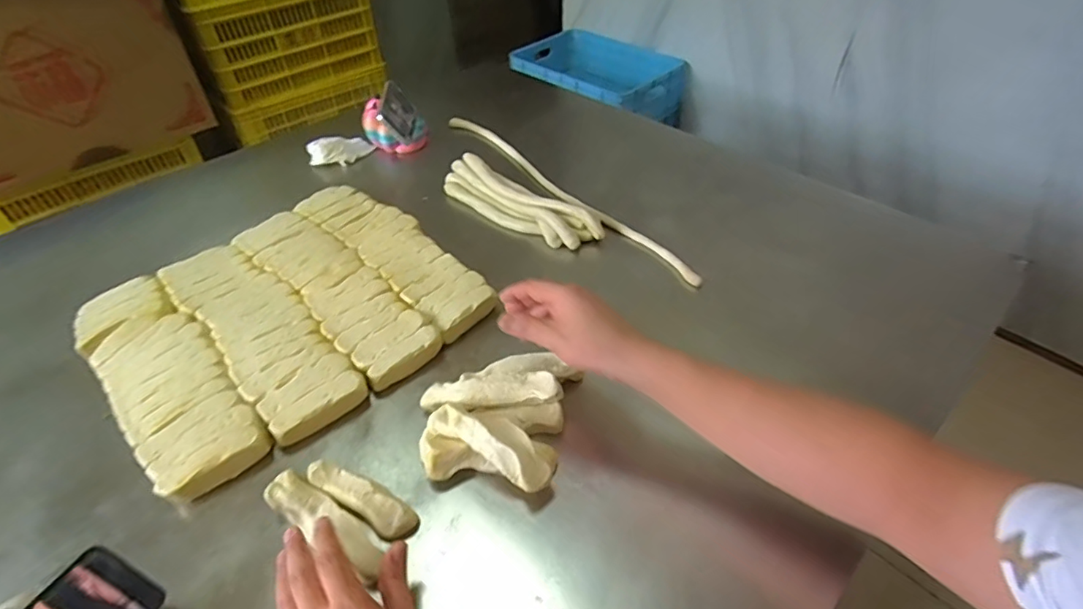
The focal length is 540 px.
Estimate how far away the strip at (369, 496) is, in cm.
53.2
